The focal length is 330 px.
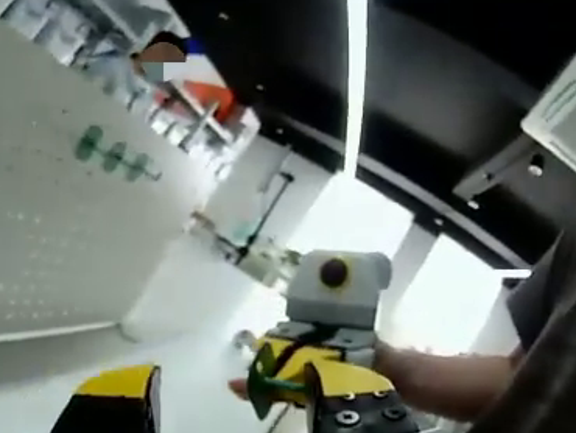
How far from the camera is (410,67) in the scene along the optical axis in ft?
8.845

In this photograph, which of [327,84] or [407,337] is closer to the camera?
[327,84]

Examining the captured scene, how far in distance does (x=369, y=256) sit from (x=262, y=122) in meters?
5.449

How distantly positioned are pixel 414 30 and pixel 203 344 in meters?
2.632

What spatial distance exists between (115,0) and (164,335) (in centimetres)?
306.0

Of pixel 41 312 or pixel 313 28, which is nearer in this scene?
pixel 41 312

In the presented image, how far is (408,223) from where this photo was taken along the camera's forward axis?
5.610 meters

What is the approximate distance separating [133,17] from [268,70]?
1723 millimetres

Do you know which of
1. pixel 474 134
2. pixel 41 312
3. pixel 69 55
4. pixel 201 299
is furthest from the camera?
pixel 474 134

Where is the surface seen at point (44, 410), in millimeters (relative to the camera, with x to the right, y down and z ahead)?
(-286, 248, 274)

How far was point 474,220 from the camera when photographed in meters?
4.565

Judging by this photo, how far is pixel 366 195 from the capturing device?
18.988 ft

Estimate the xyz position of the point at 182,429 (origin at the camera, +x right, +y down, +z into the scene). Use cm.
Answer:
(-15.1, 34.2, 43.0)

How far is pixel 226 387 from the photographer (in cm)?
65.1

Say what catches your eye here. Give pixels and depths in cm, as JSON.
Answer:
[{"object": "thin green hook", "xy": [263, 376], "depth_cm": 12.6}]

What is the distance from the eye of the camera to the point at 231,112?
15.720 ft

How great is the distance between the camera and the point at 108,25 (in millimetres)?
2152

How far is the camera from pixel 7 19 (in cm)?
116.6
